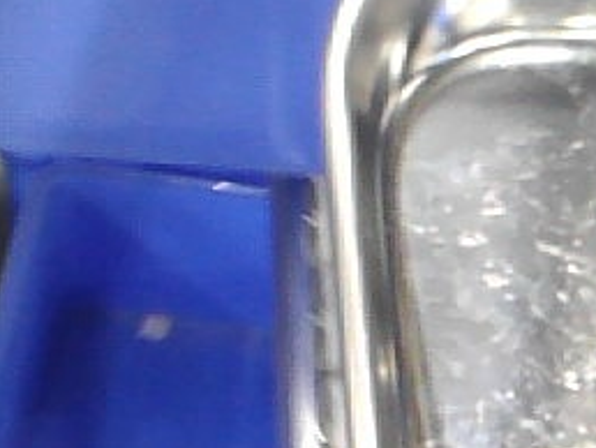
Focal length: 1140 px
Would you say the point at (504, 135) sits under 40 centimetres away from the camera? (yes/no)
yes
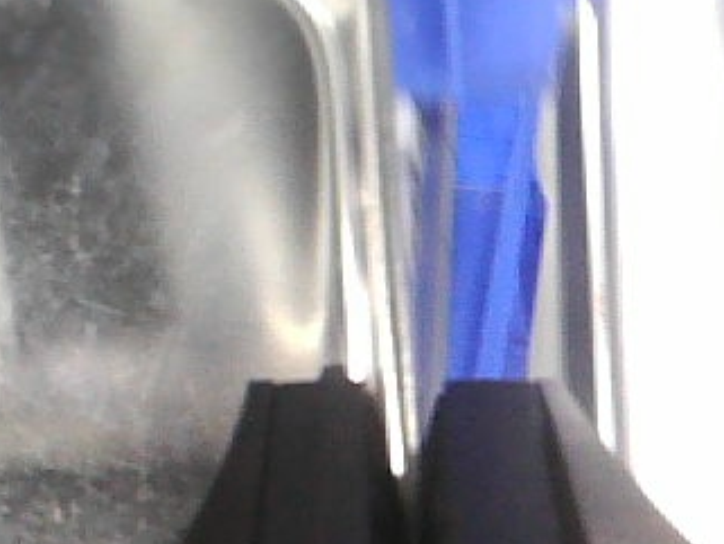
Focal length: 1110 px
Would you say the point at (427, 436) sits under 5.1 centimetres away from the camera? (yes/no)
no
